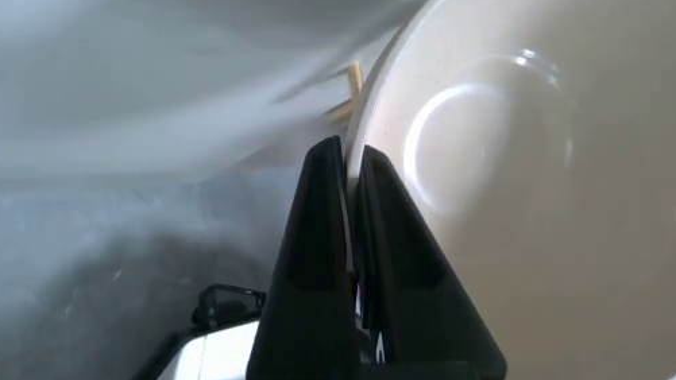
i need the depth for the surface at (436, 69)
0.15 meters
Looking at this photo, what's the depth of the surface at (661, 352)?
0.15 meters
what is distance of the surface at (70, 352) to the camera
0.64 meters
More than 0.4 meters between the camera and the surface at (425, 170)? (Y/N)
N
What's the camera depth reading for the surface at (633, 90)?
0.16 meters
